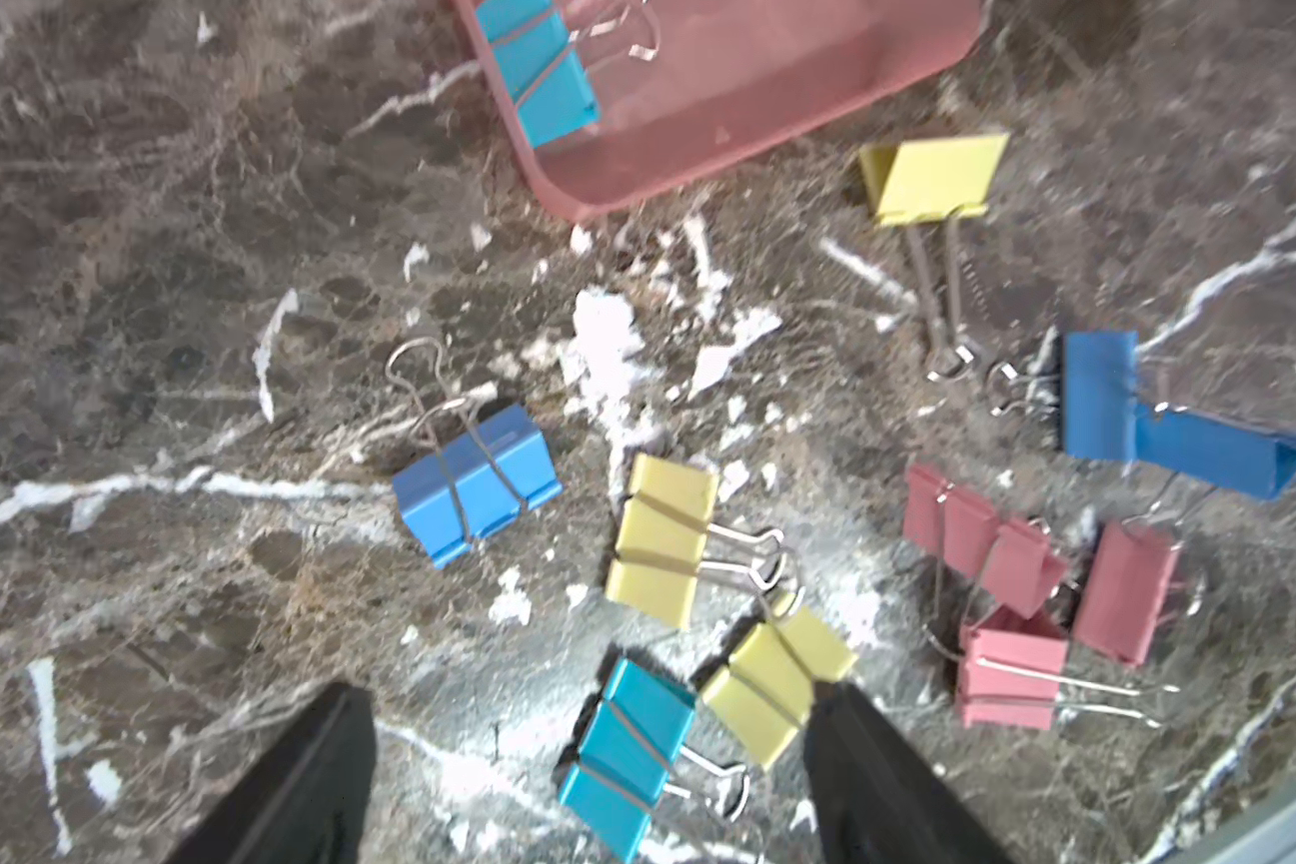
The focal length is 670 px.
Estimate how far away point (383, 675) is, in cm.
23.2
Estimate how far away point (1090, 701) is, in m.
0.293
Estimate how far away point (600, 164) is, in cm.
25.8
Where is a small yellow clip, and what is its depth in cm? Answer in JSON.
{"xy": [927, 178], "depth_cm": 27.1}
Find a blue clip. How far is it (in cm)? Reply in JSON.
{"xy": [522, 20], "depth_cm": 23.4}
